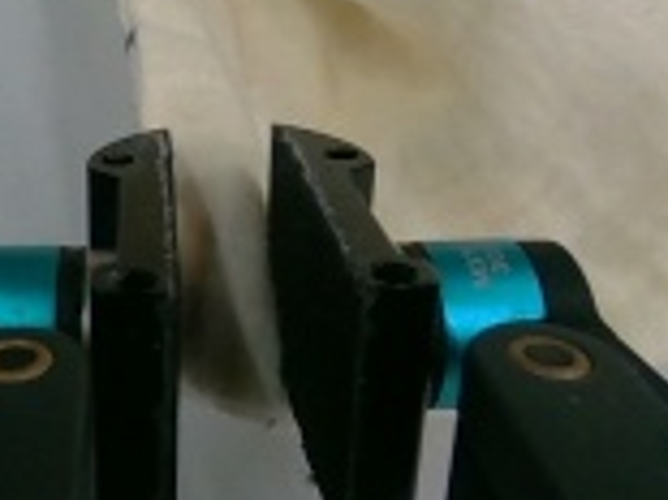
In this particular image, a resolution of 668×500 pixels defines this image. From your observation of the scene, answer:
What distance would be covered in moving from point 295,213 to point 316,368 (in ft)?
0.052

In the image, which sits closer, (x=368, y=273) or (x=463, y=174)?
(x=368, y=273)

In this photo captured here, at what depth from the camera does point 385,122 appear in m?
0.145

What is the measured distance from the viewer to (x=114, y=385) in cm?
7.5

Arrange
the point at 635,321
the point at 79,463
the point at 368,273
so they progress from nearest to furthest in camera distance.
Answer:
1. the point at 79,463
2. the point at 368,273
3. the point at 635,321

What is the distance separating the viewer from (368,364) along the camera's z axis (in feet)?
0.258

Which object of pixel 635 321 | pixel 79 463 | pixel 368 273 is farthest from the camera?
pixel 635 321

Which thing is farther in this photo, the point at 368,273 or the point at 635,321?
the point at 635,321

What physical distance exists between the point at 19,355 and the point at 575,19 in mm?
92

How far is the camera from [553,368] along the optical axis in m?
0.073

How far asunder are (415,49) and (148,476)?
0.086 m

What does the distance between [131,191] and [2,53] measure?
0.085 meters

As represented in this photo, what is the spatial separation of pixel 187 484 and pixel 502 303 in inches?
2.51

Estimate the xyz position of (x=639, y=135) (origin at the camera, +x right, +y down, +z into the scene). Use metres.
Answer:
(0.038, -0.015, 0.132)

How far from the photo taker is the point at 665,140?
13.2 centimetres

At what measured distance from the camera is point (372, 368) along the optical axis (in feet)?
0.258

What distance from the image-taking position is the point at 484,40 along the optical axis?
134mm

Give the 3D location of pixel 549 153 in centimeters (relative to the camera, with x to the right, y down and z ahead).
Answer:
(2.8, -1.3, 13.3)

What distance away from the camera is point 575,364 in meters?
0.074

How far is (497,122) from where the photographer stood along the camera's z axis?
13.5cm

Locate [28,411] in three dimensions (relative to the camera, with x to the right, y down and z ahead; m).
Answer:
(-0.020, 0.011, 0.060)

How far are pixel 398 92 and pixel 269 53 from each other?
21mm
